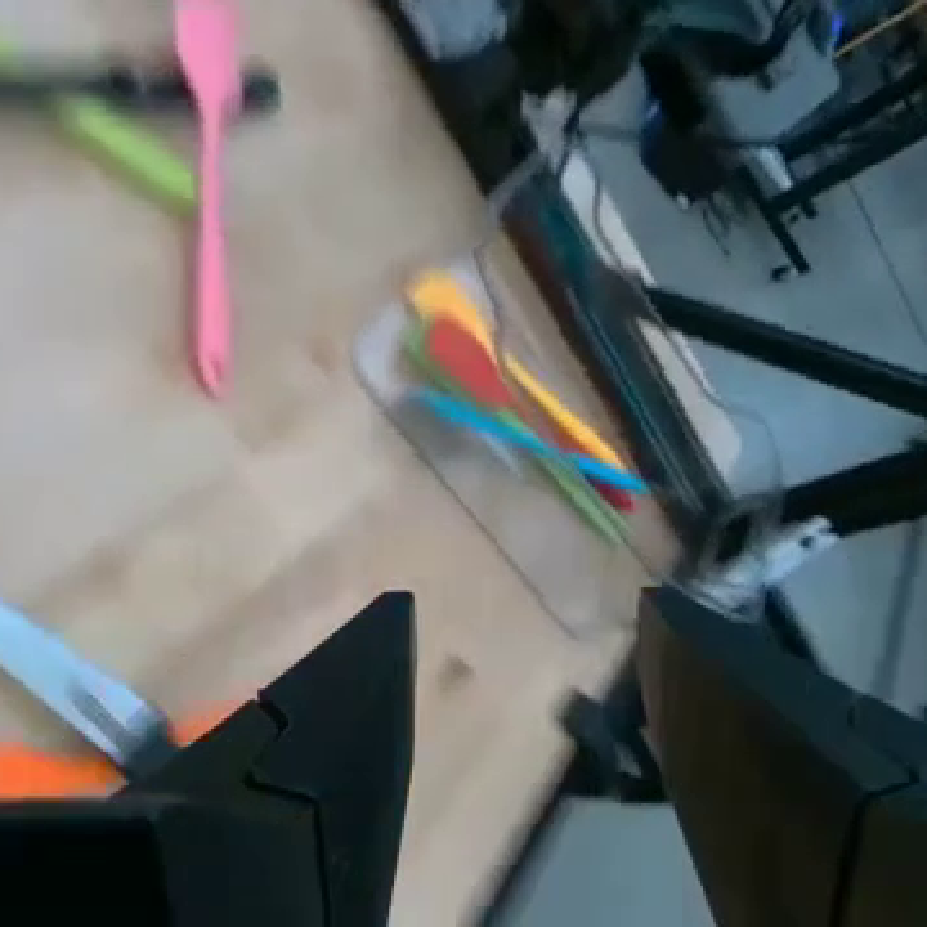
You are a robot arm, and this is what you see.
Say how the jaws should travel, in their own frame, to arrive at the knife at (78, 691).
Expressed in the hand's own frame, the displacement to the knife at (78, 691) is 13.6 cm to the left, 11.3 cm down and 14.5 cm forward.

